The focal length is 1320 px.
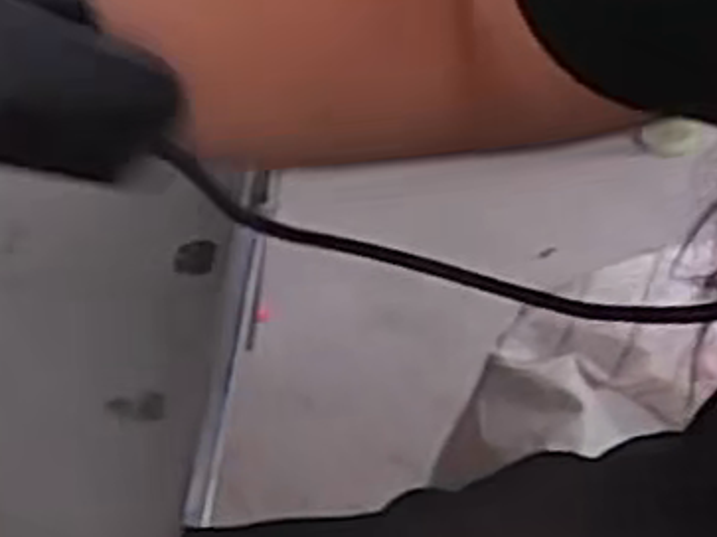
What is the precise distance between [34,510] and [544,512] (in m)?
0.198

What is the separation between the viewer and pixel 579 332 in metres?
0.759

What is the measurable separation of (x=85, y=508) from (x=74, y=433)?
0.086ft

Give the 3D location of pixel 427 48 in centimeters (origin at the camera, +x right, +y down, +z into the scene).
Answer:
(1.8, -6.0, 36.8)

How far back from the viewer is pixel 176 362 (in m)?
0.405

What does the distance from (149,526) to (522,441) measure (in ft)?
1.260

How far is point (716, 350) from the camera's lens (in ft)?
2.450

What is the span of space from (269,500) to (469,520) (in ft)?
2.288

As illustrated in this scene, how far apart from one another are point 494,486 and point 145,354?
0.547 feet

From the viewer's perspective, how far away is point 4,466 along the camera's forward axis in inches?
14.44

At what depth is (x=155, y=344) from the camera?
1.341 ft

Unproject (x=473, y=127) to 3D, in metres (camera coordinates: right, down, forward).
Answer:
(0.033, -0.042, 0.408)

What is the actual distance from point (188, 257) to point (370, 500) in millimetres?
777

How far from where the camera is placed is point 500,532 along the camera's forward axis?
47.9 centimetres

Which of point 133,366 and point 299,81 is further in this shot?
point 133,366

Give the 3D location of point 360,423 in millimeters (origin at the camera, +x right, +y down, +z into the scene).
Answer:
(0, 140, 1207)

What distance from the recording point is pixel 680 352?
0.754m

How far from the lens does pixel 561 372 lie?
0.756m

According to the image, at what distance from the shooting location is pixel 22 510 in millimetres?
360
